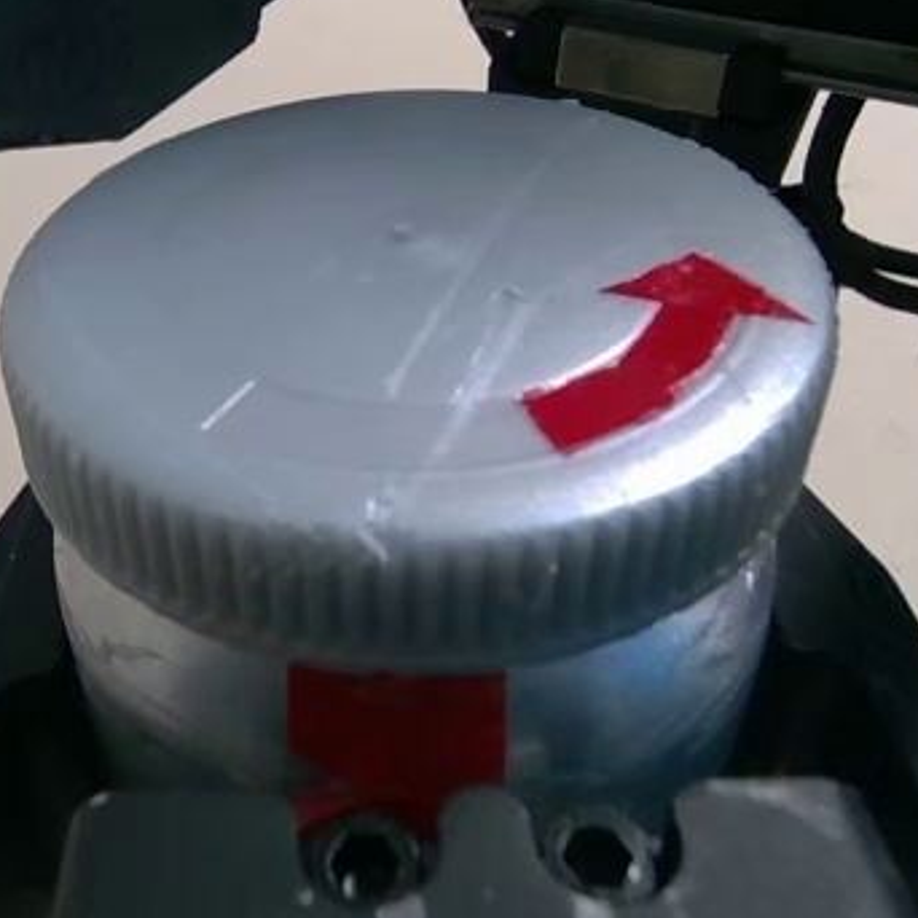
- Can you estimate how wide the cap at [390, 315] actually is (mm)?
- 55mm
- How far is the red arrow at [656, 352] from where the picture was taken (mm)?
- 70mm
